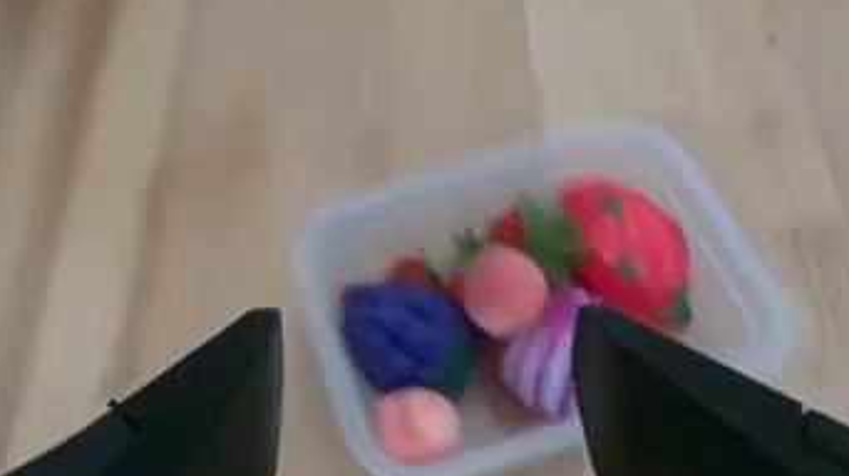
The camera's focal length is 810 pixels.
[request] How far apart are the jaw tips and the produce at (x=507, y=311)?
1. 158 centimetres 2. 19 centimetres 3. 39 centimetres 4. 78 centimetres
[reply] 2. 19 centimetres
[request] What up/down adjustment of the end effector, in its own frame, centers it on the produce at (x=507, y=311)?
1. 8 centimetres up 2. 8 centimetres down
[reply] 2. 8 centimetres down
